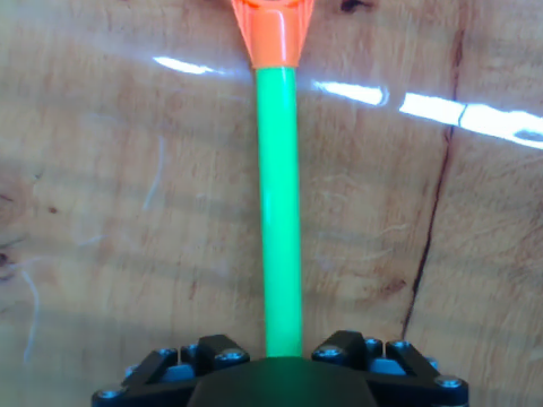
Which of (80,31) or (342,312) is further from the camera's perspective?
(342,312)

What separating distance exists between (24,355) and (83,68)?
16.4 centimetres

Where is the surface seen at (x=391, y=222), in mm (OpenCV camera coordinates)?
(68, 11, 287)

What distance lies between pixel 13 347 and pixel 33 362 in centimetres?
1.4

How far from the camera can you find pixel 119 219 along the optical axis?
0.281 m

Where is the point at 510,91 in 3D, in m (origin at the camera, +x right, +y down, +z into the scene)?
(0.129, -0.061, 0.273)

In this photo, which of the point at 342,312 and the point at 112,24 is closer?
the point at 112,24

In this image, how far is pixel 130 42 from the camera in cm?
26.0

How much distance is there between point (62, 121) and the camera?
10.54 inches

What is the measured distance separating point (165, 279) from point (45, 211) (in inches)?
2.87

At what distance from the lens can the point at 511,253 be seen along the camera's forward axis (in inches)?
11.60

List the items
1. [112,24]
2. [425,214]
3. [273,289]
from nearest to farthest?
1. [273,289]
2. [112,24]
3. [425,214]

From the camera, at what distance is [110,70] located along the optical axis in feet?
0.861

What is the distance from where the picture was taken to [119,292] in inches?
11.45

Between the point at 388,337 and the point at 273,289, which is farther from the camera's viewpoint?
the point at 388,337

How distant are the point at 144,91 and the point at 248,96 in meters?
0.053

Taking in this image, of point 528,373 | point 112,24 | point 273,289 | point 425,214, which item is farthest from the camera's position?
point 528,373

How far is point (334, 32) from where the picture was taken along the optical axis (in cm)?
26.3

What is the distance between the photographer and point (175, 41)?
0.260 meters

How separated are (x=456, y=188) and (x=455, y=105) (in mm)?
46

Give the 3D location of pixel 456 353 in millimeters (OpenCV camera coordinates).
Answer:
(112, 91, 309)

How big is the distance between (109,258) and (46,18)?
0.126 meters

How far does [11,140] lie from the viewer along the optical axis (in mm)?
269
